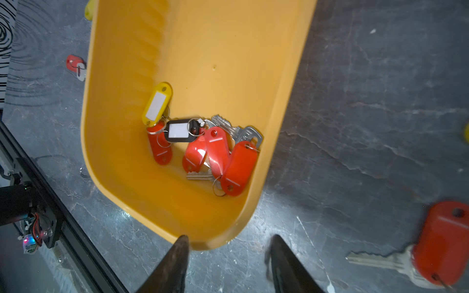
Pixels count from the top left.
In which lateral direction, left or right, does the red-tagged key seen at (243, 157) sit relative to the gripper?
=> right
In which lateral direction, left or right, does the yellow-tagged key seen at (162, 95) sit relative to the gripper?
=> left
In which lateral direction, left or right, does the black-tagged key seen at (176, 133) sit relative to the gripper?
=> left
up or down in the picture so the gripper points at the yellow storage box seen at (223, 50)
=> up
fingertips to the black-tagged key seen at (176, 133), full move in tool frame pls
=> left: 5.7 cm; up: 2.1 cm; forward: 9.6 cm
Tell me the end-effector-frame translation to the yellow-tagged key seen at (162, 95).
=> left: 7.6 cm; up: 5.4 cm; forward: 11.9 cm
